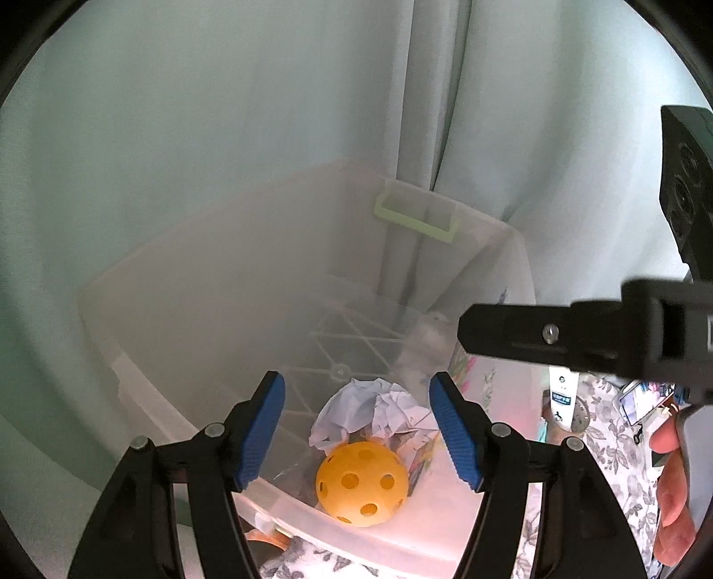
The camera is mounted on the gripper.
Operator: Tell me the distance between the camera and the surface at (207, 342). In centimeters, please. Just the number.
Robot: 30.0
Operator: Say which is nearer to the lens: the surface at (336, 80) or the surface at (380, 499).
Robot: surface at (380, 499)
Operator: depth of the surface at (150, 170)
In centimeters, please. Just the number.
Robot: 16.1
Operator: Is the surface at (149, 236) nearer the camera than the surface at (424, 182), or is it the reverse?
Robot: surface at (149, 236)
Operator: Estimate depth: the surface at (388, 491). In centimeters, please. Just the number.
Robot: 21.0
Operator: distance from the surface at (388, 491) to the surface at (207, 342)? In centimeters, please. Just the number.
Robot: 26.2
